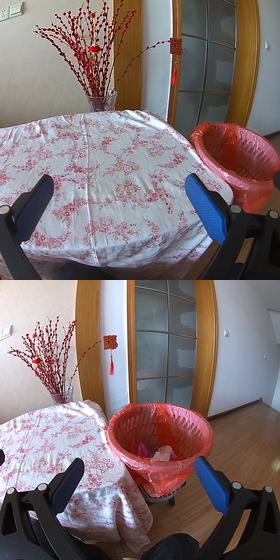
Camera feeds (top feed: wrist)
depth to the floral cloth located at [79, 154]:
0.324 m.
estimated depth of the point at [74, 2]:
0.548 m.
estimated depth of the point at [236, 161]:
0.490 m.
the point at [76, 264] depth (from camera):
0.189 m.
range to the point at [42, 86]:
0.730 m.
